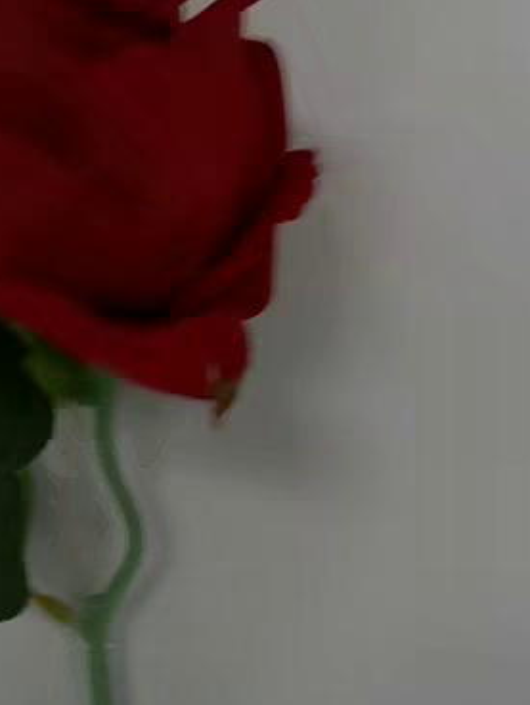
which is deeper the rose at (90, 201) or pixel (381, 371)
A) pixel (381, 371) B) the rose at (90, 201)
A
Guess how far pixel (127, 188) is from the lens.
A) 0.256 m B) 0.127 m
B
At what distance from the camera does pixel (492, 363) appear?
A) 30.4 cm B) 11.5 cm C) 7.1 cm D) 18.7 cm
D
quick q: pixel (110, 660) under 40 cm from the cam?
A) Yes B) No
A
